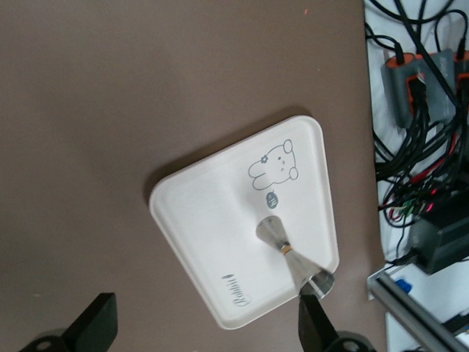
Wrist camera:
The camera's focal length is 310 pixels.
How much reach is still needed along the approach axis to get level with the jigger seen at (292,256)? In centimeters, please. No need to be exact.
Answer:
21 cm ahead.
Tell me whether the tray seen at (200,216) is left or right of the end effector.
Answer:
Left, judging by the image.
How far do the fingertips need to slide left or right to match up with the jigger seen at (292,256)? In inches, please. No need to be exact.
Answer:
4 in to the right or so.
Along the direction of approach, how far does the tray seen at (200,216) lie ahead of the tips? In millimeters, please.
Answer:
Roughly 215 mm.
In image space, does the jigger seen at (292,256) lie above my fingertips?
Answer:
Yes.
